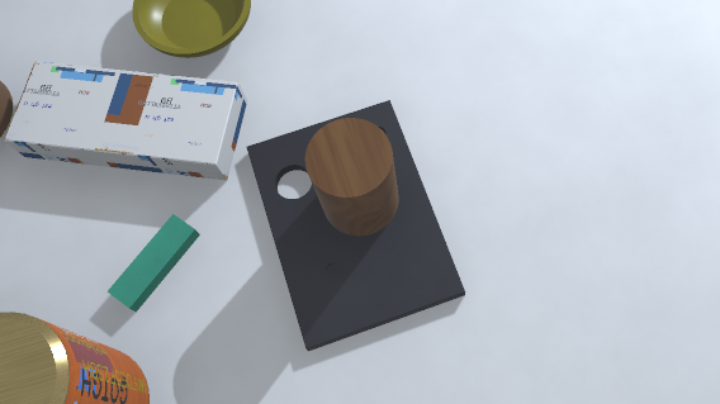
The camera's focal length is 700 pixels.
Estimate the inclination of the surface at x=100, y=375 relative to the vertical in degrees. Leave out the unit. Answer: 0
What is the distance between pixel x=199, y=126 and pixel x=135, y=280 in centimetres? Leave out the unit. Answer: 10.9
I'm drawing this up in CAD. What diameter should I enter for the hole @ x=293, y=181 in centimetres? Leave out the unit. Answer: 2.5
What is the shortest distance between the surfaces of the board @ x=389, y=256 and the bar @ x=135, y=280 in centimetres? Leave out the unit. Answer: 4.7
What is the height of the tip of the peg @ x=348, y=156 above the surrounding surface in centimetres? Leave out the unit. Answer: 6.8
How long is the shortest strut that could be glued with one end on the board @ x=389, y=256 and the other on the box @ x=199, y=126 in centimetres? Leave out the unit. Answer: 1.0
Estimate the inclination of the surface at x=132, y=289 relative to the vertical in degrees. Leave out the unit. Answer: 90
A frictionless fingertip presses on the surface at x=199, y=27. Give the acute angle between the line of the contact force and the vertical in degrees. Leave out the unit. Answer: 0
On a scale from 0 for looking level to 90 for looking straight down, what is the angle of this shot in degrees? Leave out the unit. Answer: 68
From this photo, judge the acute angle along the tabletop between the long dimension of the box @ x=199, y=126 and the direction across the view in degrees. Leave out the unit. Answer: 9
